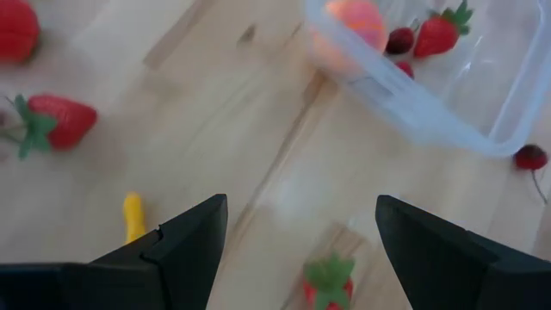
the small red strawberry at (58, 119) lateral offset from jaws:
Left by 5.2 in.
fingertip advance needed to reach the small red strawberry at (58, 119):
2.2 in.
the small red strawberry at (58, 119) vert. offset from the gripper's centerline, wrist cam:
Up by 0.9 in.
